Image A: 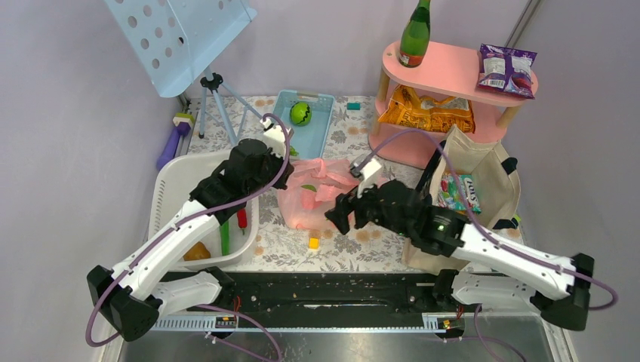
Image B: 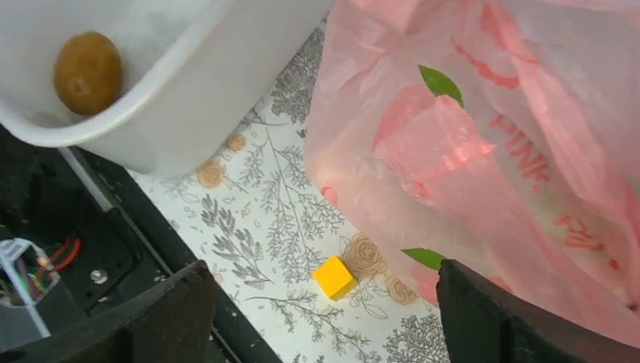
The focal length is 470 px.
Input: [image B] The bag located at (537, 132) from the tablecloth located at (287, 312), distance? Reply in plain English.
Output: The straight-line distance between the bag located at (537, 132) and the tablecloth located at (287, 312) is 25 cm.
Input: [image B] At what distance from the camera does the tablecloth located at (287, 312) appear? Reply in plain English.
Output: Looking through the camera, the tablecloth located at (287, 312) is about 40 cm away.
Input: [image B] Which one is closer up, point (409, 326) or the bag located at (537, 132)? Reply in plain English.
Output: Between the bag located at (537, 132) and point (409, 326), the nearer to the camera turns out to be the bag located at (537, 132).
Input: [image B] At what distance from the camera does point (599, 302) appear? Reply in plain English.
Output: Point (599, 302) lies at roughly 18 cm from the camera.
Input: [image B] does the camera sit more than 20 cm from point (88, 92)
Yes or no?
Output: Yes
